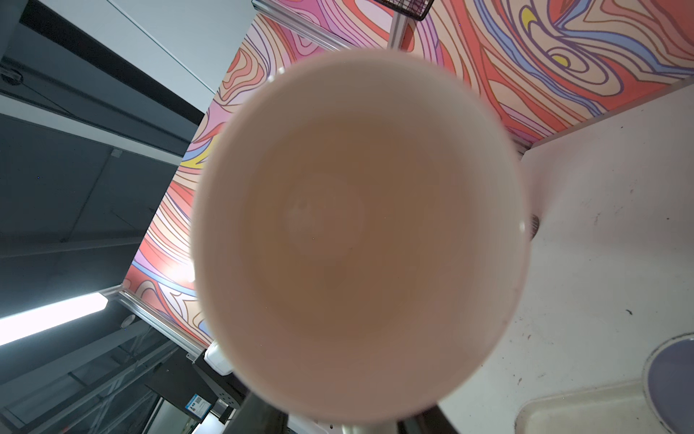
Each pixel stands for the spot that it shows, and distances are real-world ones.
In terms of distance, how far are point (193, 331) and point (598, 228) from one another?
40.79 inches

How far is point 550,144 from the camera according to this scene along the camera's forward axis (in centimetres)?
58.4

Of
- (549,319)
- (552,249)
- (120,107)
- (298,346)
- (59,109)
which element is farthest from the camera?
(120,107)

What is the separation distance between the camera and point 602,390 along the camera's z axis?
26.3cm

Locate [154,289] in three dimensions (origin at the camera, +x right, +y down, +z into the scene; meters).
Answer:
(-0.609, 0.235, 0.828)

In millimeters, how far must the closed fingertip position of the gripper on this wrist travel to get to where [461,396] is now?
502

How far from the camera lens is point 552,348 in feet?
1.12

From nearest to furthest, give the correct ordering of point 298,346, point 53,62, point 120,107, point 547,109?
point 298,346
point 547,109
point 53,62
point 120,107

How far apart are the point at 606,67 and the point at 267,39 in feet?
2.79

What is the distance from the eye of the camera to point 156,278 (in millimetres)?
827

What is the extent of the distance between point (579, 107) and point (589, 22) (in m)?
0.19

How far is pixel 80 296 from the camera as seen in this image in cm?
68.7

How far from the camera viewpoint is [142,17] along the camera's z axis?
146.6 cm

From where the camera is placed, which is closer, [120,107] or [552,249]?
[552,249]

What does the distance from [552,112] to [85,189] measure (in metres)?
3.51

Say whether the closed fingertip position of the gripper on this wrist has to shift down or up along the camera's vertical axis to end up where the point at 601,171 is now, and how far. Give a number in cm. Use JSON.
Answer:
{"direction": "up", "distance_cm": 12.1}

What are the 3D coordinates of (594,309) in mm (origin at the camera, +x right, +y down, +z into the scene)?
(341, 113, 315)

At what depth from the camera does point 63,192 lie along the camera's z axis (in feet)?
7.43

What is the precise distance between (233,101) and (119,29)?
4.249 feet

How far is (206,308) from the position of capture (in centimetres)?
5.3

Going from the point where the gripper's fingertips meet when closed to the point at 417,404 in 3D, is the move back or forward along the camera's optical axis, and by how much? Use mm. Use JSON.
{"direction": "back", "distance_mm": 38}

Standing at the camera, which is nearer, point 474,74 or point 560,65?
point 560,65

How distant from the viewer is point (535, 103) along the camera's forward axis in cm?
57.6

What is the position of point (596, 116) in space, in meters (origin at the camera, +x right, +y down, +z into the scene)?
(0.554, -0.197, 0.510)

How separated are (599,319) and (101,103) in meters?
2.92

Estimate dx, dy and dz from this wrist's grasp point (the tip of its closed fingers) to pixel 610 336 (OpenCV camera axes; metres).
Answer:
(0.328, 0.082, 0.191)
